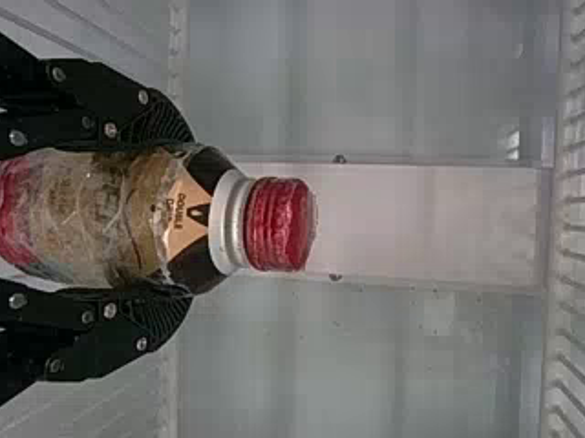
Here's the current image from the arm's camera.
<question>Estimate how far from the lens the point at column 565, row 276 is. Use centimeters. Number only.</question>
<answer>23.8</answer>
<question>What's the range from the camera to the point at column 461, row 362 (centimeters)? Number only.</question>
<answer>28.9</answer>
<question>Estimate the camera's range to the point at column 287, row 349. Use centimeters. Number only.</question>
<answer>32.6</answer>
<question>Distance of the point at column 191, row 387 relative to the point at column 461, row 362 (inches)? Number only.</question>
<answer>8.9</answer>
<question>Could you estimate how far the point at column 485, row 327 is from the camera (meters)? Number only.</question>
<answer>0.284</answer>
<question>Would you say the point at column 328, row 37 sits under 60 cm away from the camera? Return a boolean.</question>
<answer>True</answer>
